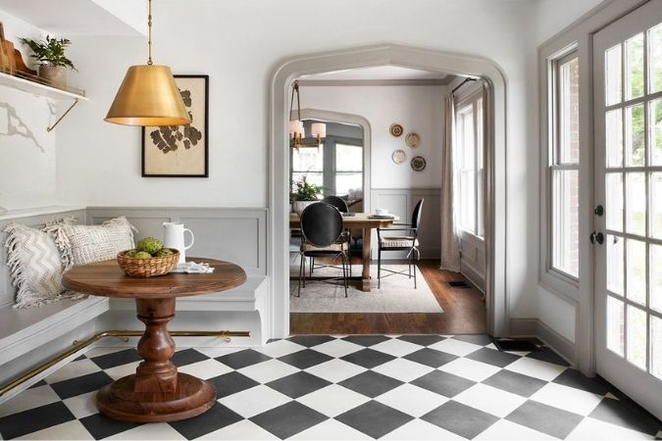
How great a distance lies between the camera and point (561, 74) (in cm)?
405

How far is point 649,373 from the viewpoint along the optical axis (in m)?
2.88

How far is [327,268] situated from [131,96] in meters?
5.71

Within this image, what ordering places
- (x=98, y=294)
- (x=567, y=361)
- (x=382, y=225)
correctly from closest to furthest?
(x=98, y=294) → (x=567, y=361) → (x=382, y=225)

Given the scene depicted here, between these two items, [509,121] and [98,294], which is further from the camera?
[509,121]

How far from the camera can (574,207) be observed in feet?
12.7

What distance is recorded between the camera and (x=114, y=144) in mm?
4422

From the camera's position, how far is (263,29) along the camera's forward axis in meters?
4.30

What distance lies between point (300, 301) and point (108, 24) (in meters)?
3.14

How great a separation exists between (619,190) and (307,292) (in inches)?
147

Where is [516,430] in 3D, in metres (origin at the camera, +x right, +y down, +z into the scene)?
(0.93, 1.05, 2.74)

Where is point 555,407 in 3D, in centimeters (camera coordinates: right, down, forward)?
(124, 103, 303)

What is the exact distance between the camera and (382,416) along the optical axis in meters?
2.91

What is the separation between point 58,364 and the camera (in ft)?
11.8

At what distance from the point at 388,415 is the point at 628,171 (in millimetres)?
1883

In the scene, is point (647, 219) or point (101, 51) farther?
point (101, 51)

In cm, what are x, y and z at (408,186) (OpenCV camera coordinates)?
(121, -53, 857)

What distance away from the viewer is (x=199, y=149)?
4.37 m

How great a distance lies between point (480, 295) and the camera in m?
6.01

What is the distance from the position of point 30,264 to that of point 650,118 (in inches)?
148

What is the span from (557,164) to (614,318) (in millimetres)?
1298

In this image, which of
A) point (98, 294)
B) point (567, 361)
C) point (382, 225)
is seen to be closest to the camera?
point (98, 294)
